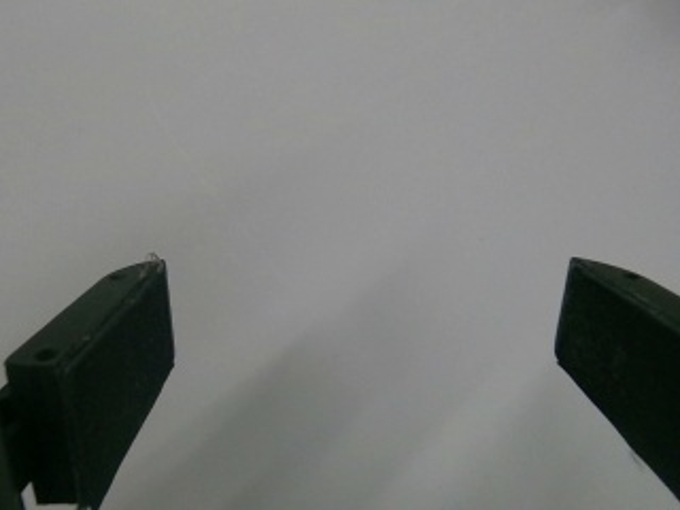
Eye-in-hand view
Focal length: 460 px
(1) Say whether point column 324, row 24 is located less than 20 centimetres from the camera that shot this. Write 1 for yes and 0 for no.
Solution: 0
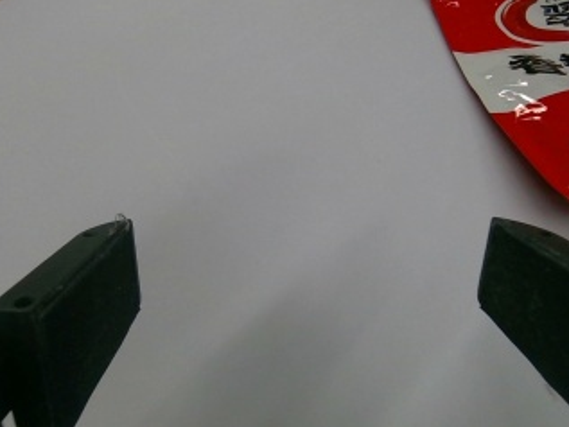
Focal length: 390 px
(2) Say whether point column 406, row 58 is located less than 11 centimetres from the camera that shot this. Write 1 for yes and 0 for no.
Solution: 0
